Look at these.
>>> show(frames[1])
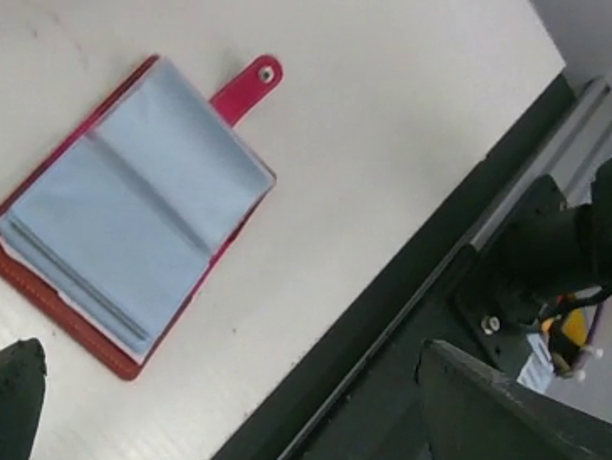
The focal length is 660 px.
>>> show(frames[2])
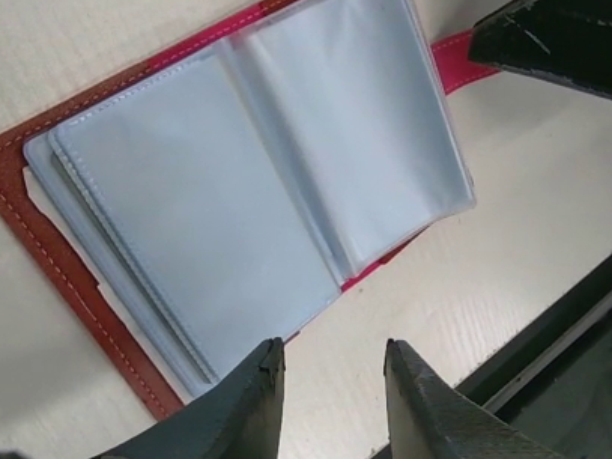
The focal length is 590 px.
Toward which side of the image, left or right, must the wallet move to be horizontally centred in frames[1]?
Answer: right
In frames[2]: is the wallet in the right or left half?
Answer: left
